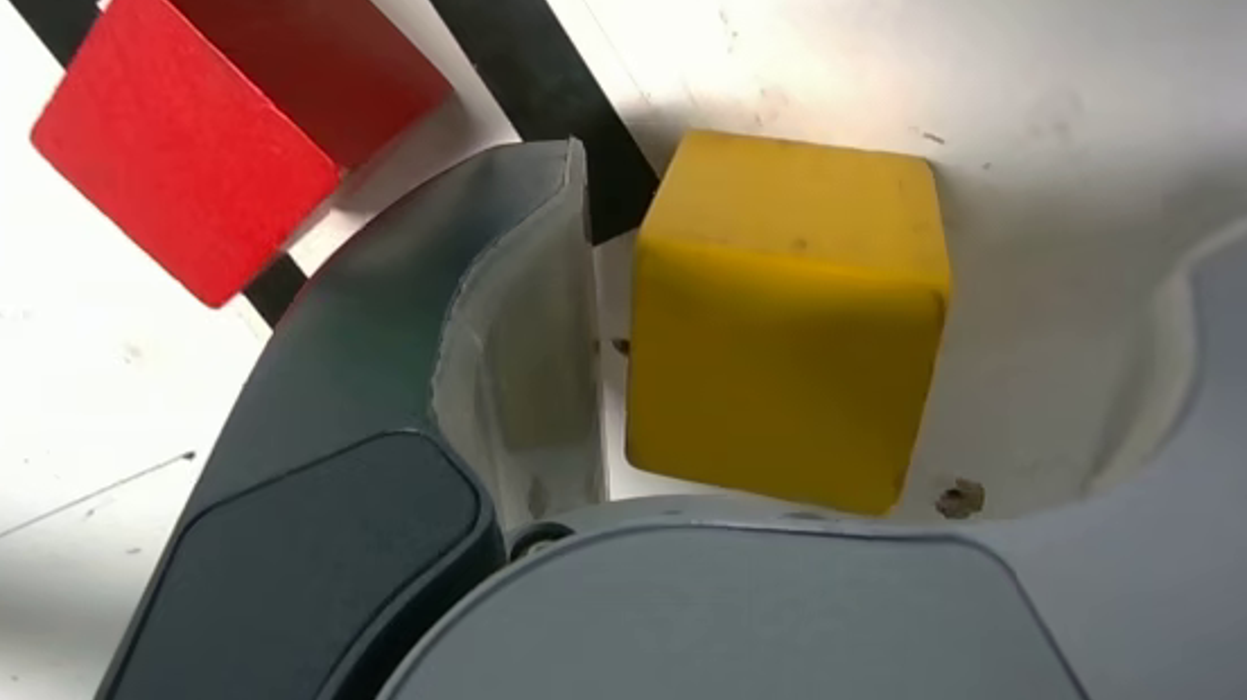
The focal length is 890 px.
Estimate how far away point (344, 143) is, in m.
0.128
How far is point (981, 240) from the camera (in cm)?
14.5
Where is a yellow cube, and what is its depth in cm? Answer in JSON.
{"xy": [787, 324], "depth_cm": 11.3}
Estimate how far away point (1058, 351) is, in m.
0.149
